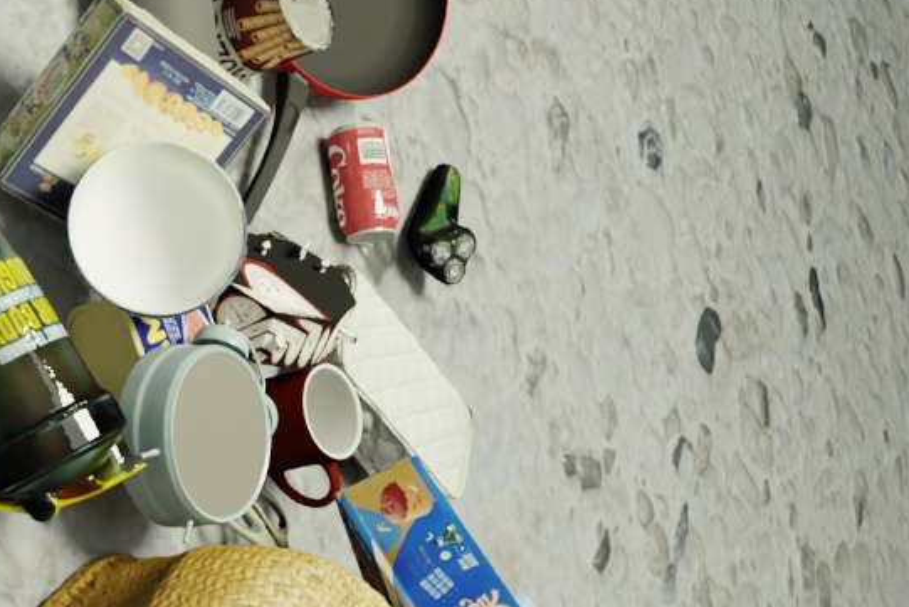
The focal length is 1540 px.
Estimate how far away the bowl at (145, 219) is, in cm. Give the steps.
Edges: (65, 227), (245, 227)
True span ≈ 12.0 cm
Apparent span = 245 − 65 = 180 px
Distance from the camera = focal length × true span / apparent span = 1540 × 12.0 / 180 = 102.7 cm
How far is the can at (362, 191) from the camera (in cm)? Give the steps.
Edges: (351, 124), (372, 242)
True span ≈ 10.4 cm
Apparent span = √((372 − 351)² + (242 − 124)²) = 120 px
Distance from the camera = focal length × true span / apparent span = 1540 × 10.4 / 120 = 133.5 cm
